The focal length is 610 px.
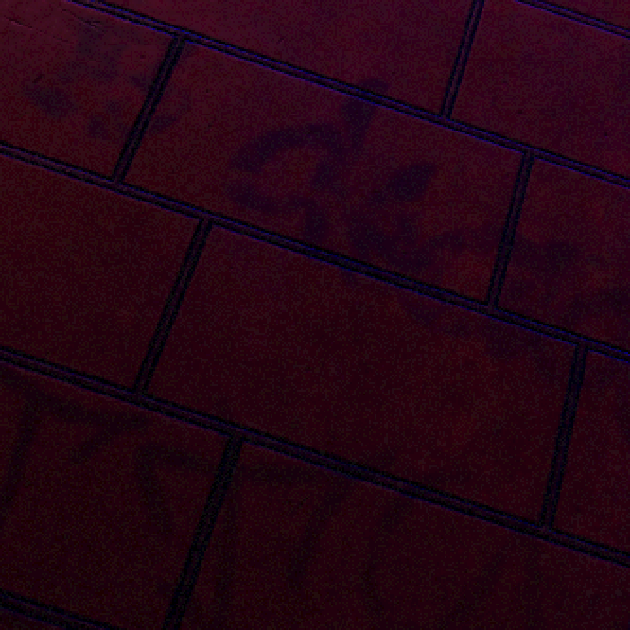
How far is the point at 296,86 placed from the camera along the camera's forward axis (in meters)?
1.77

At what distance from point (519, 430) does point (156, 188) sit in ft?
3.56

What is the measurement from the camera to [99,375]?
1384mm

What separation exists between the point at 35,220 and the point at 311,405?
817 mm

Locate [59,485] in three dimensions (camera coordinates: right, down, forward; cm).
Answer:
(-57, 38, 127)

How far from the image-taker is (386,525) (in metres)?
1.33

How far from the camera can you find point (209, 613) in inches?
47.6

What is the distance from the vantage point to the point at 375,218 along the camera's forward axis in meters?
1.64

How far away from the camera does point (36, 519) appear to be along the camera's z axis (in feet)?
4.07

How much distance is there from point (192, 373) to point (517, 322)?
2.71 feet

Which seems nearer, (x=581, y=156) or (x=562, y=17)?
(x=581, y=156)

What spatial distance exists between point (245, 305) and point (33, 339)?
0.50 meters

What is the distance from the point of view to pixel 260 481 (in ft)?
4.38

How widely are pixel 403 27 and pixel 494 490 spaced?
4.34ft

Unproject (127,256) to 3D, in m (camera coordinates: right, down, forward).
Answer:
(-0.46, -0.13, 1.51)

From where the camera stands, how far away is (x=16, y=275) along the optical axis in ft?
4.77

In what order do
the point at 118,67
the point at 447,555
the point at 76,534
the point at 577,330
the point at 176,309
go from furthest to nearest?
the point at 118,67 > the point at 577,330 > the point at 176,309 > the point at 447,555 > the point at 76,534

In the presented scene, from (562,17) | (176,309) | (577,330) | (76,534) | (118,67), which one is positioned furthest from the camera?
(562,17)

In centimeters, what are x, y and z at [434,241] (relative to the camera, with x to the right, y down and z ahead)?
(31, -18, 164)

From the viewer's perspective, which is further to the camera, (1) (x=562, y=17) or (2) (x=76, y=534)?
(1) (x=562, y=17)

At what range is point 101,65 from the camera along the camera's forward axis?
5.62 feet

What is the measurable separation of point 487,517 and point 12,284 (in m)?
1.25

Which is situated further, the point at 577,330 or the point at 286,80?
the point at 286,80
